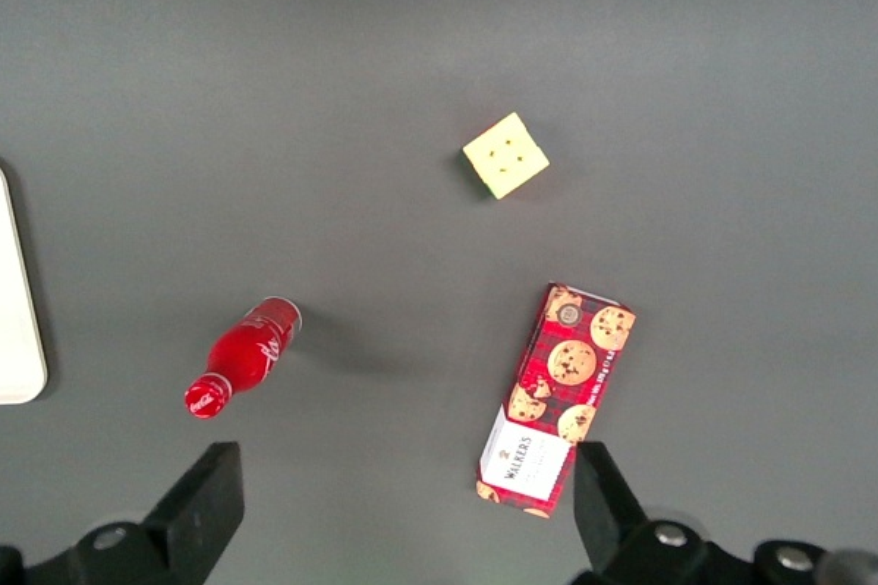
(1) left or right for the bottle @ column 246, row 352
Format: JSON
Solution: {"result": "left"}
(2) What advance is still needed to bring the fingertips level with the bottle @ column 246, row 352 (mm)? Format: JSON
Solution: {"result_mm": 310}
